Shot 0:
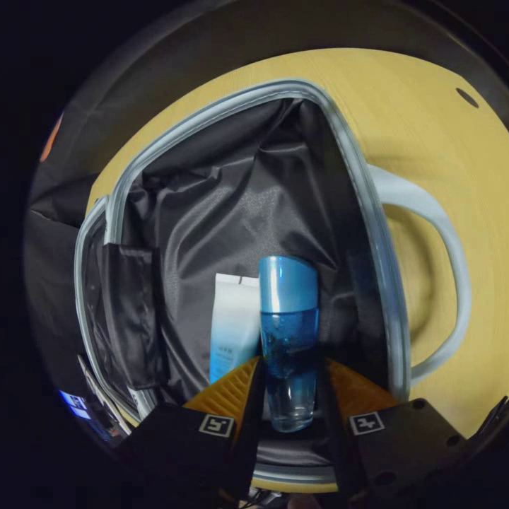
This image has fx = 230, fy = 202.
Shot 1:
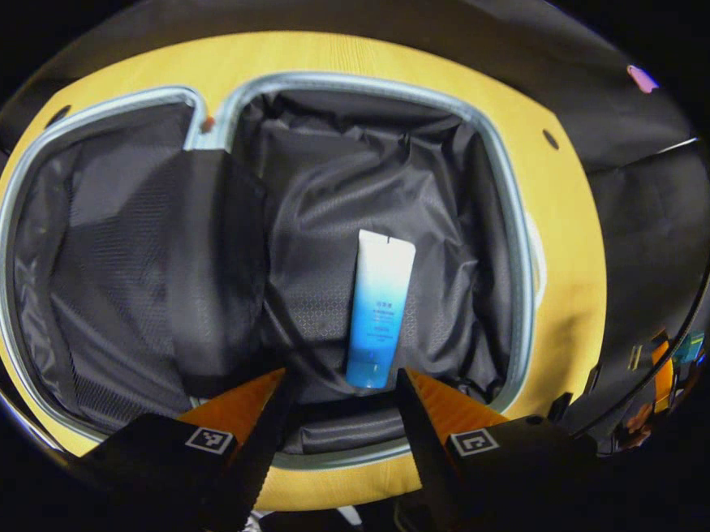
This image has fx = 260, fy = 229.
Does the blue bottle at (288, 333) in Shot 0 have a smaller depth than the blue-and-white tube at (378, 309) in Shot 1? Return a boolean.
true

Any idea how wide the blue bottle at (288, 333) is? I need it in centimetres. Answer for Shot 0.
3.5 cm

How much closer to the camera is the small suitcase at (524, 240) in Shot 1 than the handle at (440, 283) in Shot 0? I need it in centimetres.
5.1 cm

